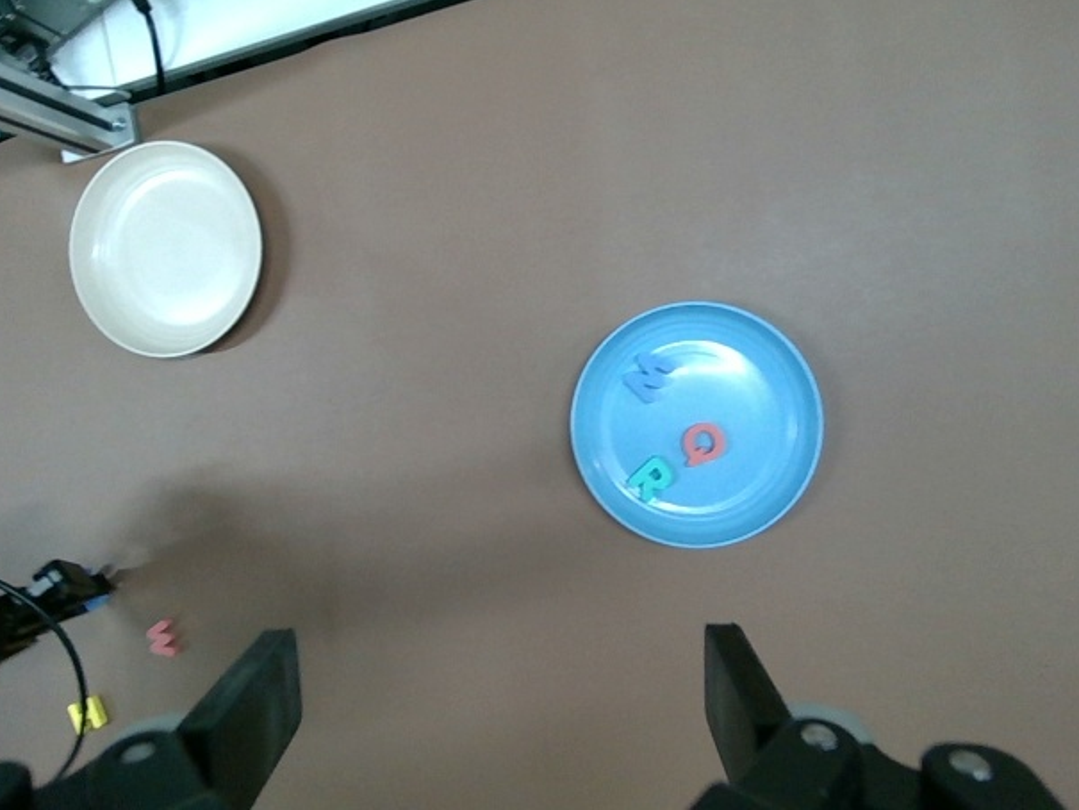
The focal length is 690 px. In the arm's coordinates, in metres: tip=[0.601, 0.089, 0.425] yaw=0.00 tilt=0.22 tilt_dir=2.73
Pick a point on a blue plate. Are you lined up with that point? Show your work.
Blue plate: at (698, 409)
Going straight down, the gripper lands at: (634, 440)
Gap right in the picture ≈ 0.053 m
Gap up in the picture ≈ 0.025 m
Picture right, in the arm's axes = (cos(yaw), sin(yaw)) = (cos(0.00), sin(0.00)) = (1.000, 0.000)
Picture up, in the arm's axes = (-sin(yaw), cos(yaw)) = (0.000, 1.000)
Move = gap right · picture right + gap up · picture up = 0.053 · (1.000, 0.000) + 0.025 · (0.000, 1.000) = (0.053, 0.025) m
New position = tip + move = (0.601, 0.089) + (0.053, 0.025) = (0.654, 0.114) m
Length of the move = √(0.053² + 0.025²) = 0.059 m
Lined up (within 0.02 m)? 0.059 ≥ 0.02, so no
